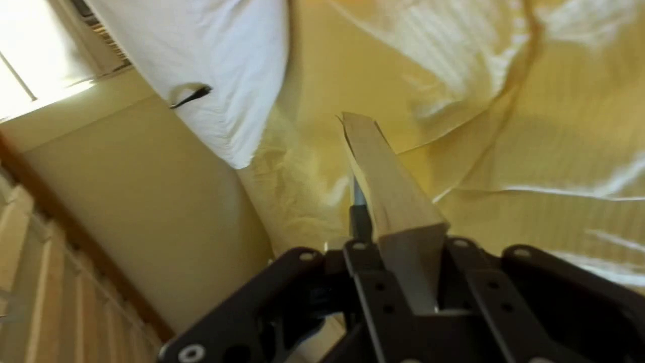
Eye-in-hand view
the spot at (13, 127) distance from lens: 49 inches.
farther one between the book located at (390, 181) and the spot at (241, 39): The spot at (241, 39).
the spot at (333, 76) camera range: 18 inches.
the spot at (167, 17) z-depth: 16 inches.
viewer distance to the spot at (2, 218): 38 inches.
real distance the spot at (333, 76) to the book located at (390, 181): 13 inches.
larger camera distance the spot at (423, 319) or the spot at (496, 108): The spot at (496, 108).
